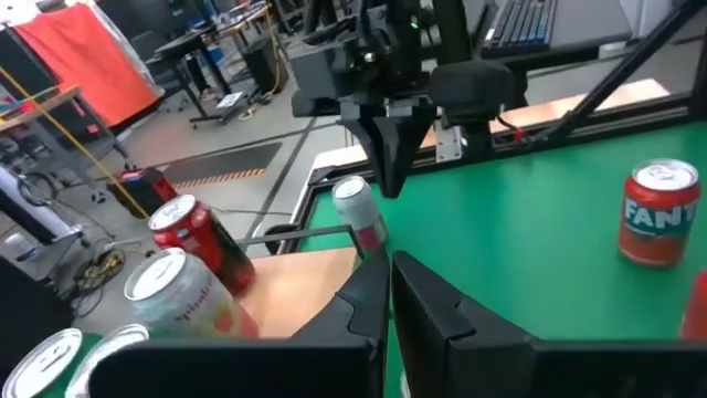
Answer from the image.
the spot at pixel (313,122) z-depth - 328 cm
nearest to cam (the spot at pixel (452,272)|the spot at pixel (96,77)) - the spot at pixel (452,272)
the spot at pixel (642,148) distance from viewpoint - 58 cm
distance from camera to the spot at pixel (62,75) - 404 cm
